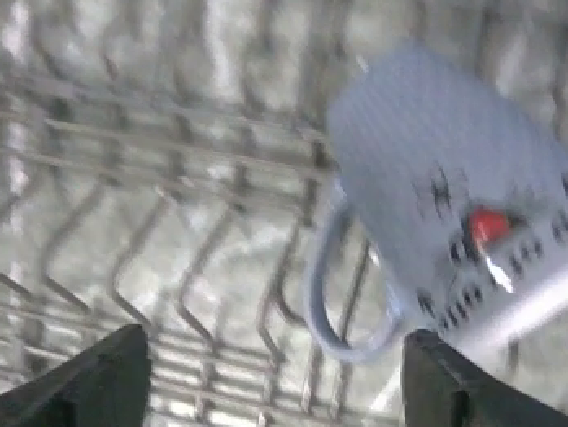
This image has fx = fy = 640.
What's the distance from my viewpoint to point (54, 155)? 28.5 cm.
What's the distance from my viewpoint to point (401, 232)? 18.5 cm.
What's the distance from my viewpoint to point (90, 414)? 10.5 cm.
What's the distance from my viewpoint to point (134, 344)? 13.4 cm.
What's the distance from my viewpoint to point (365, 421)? 26.7 cm.
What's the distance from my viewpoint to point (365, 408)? 26.6 cm.
